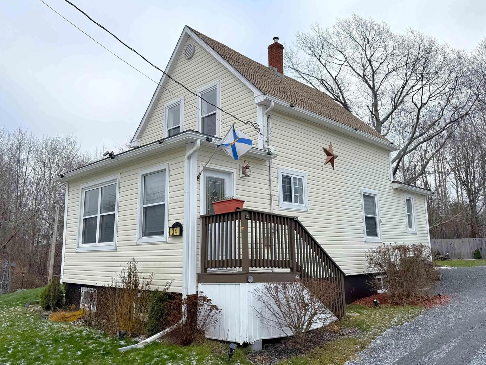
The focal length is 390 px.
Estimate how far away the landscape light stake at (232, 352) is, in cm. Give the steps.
Endpoints: (237, 343), (228, 360)
Actual size ≈ 28.6 cm
Size in pixels = √((237 − 228)² + (360 − 343)²) = 19 px
Distance = focal length × actual size / size in pixels = 390 × 28.6 / 19 = 587.1 cm
